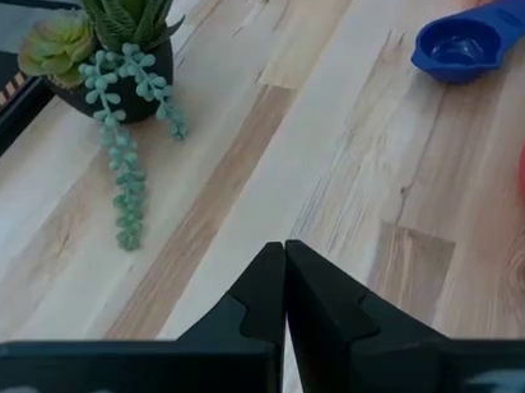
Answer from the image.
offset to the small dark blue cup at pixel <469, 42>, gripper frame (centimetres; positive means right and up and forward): (14.3, 5.3, 20.0)
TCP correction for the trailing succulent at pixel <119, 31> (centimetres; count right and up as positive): (-9.4, 6.0)
